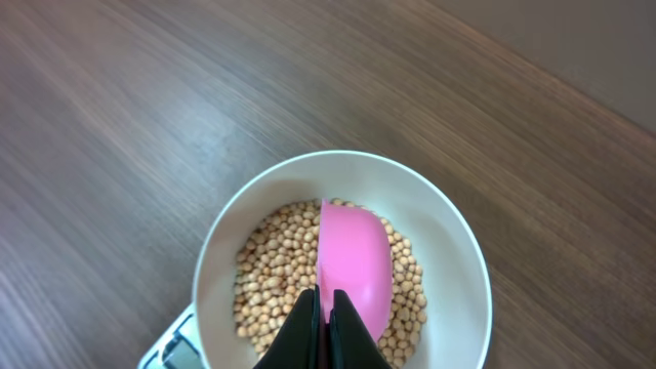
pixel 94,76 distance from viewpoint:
36.0cm
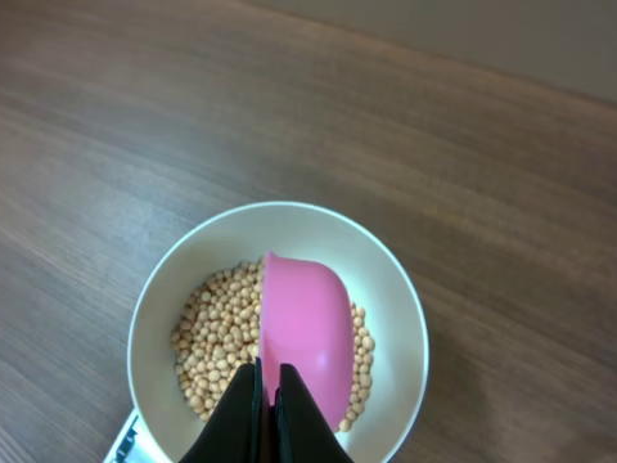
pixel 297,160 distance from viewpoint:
40.1cm
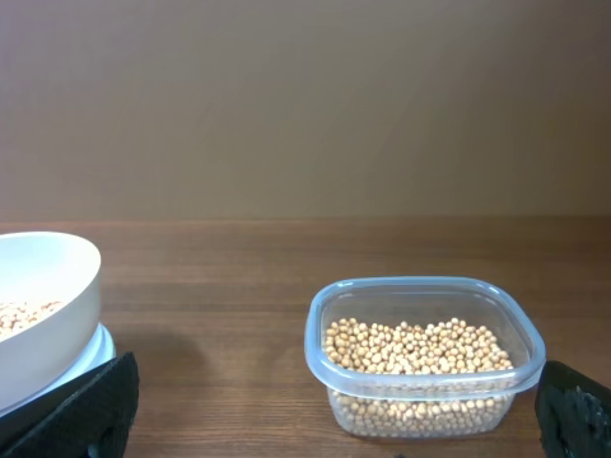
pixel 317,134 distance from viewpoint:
58.3cm
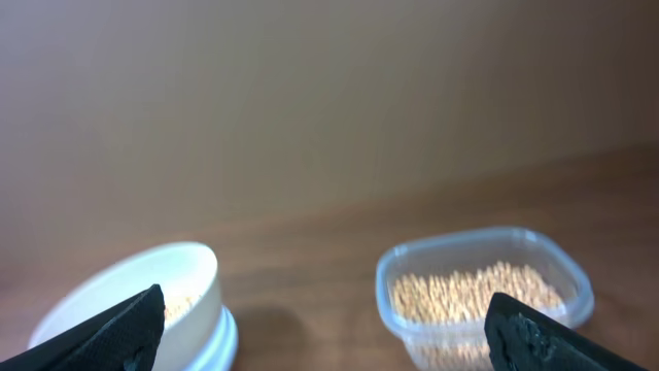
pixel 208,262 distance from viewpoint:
36.3cm
